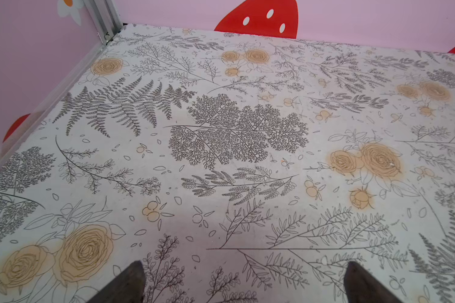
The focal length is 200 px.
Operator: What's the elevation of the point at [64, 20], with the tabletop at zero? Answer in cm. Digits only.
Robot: 2.5
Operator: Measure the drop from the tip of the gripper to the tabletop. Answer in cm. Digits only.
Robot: 6.0
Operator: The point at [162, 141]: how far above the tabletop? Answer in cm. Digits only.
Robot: 0.0
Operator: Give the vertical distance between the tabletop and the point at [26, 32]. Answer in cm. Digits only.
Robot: 3.7
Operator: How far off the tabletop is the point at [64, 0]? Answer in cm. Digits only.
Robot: 4.0
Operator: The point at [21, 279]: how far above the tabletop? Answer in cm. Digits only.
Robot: 0.0
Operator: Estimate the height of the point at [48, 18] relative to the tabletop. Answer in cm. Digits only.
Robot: 3.6
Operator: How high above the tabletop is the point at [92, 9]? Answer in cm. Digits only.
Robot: 1.9
